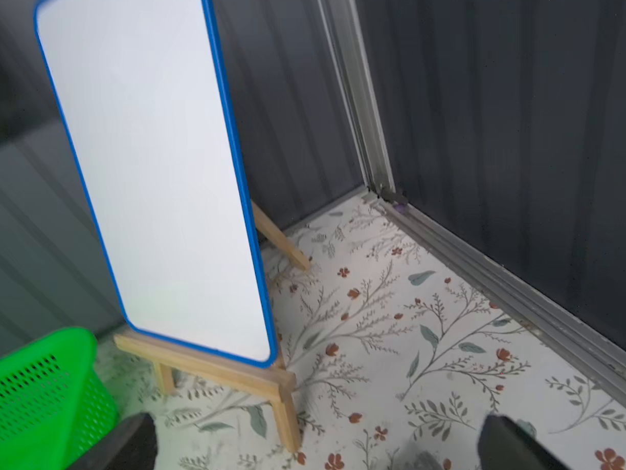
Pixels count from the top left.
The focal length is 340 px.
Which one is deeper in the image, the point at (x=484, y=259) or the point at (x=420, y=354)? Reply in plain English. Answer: the point at (x=484, y=259)
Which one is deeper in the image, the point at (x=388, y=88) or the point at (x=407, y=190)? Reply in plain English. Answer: the point at (x=407, y=190)
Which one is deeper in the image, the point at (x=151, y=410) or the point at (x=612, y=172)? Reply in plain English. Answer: the point at (x=151, y=410)
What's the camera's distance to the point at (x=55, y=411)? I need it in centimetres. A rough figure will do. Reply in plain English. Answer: Somewhere near 39 centimetres.
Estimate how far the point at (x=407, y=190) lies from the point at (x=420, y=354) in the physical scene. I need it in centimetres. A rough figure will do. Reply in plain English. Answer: They're about 29 centimetres apart.
